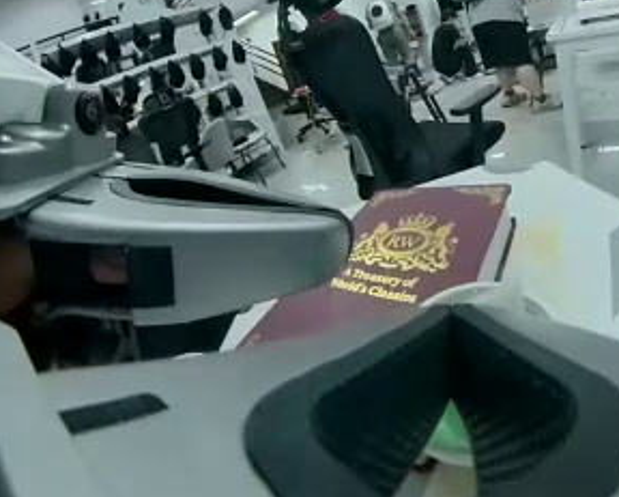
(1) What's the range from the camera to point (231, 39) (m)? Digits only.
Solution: 3.241
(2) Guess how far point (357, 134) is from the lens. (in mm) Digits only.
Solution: 1055
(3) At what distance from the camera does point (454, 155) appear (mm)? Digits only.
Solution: 963
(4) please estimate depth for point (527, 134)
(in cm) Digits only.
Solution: 176.0
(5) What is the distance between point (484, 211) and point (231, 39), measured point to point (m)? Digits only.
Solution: 3.857
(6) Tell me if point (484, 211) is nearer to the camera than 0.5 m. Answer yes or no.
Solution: yes
